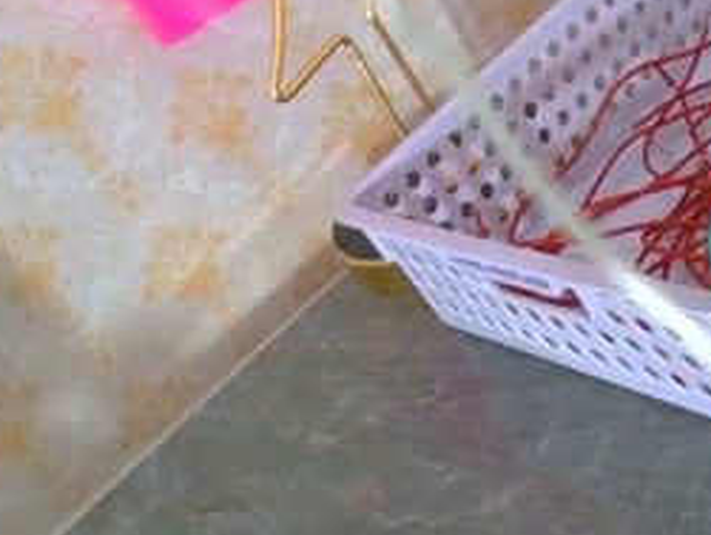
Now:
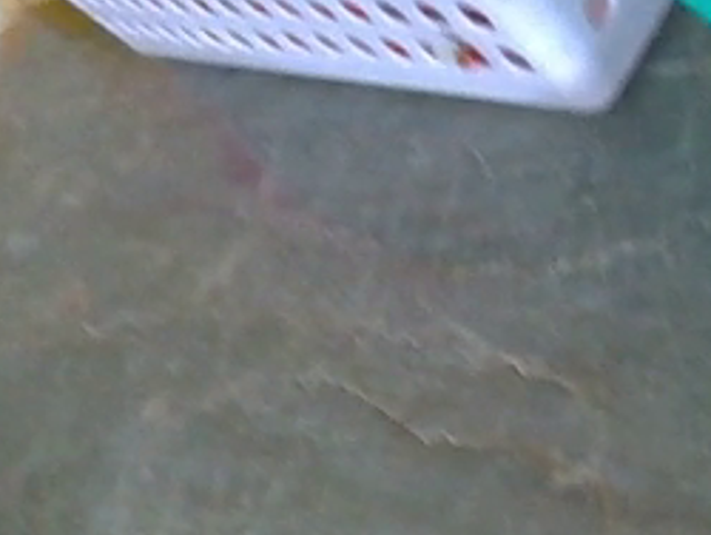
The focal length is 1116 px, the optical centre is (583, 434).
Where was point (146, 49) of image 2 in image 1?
[451, 322]
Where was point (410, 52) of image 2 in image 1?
[689, 386]
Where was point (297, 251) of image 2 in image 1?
[567, 498]
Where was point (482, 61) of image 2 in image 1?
out of view
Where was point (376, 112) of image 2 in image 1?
[639, 412]
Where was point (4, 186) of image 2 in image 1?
[308, 393]
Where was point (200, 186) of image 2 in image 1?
[488, 433]
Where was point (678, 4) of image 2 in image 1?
out of view
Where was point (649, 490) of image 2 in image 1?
out of view
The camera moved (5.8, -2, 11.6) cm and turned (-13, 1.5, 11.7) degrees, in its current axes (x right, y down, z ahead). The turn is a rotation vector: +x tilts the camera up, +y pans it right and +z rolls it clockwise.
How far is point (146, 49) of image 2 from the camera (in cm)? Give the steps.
Same point in image 1: (451, 322)
Lens distortion: small
Corrected for the turn = (451, 322) rotated by (13, -1.5, -11.7) degrees = (367, 91)
Disparity in x = 367 - 146 = 221 px
Pixels from centre = 367 - 583 = -216 px
Depth = (focal length * move right - pixels from centre * move ahead) / disparity = (1116 * 5.8 - (-216) * 11.6) / 221 = (6472.8 - (-2505.6)) / 221 = 8978.4 / 221 = 40.6 cm
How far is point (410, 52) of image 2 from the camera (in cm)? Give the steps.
Same point in image 1: (689, 386)
Lens distortion: small
Corrected for the turn = (689, 386) rotated by (13, -1.5, -11.7) degrees = (624, 109)
Disparity in x = 624 - 410 = 214 px
Pixels from centre = 624 - 583 = 41 px
Depth = (focal length * move right - pixels from centre * move ahead) / disparity = (1116 * 5.8 - 41 * 11.6) / 214 = (6472.8 - 475.6) / 214 = 5997.2 / 214 = 28.0 cm
